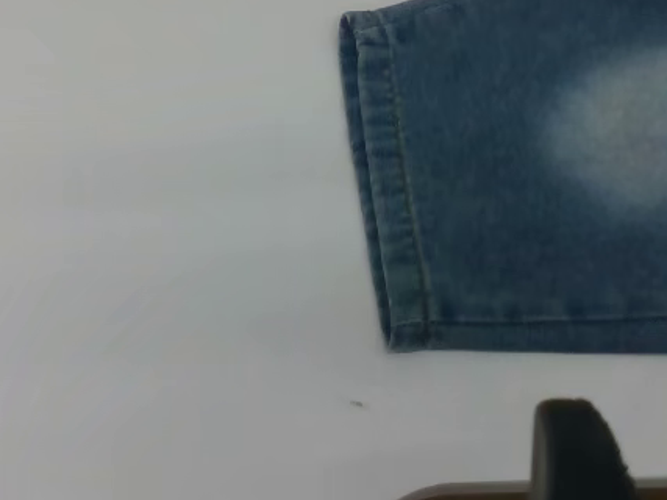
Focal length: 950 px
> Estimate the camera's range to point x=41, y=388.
Looks like 15.2 in.
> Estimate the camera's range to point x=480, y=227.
Looks like 15.6 in.
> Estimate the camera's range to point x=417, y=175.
Looks like 16.2 in.
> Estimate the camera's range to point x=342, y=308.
Looks like 15.3 in.
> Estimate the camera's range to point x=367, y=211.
Looks like 16.1 in.
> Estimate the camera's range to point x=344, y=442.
Looks like 14.2 in.
